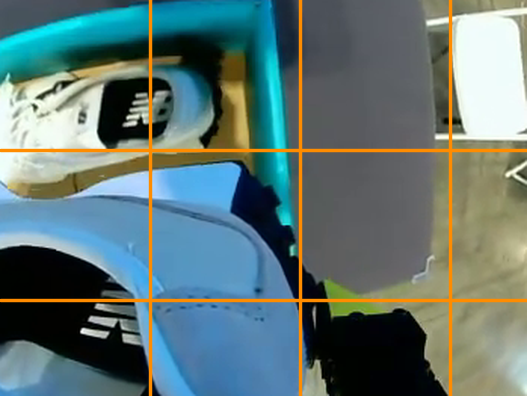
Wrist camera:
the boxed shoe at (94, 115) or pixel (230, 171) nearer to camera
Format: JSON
{"result": "pixel (230, 171)"}

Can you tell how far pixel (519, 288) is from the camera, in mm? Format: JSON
{"result_mm": 1588}

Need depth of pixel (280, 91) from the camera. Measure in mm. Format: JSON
{"result_mm": 198}

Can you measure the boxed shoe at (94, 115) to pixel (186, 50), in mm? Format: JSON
{"result_mm": 125}

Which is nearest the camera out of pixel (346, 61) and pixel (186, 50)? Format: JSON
{"result": "pixel (186, 50)"}

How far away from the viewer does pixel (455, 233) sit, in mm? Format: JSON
{"result_mm": 1369}

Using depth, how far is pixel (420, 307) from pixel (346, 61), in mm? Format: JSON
{"result_mm": 1524}

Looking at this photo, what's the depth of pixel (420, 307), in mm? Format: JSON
{"result_mm": 1457}

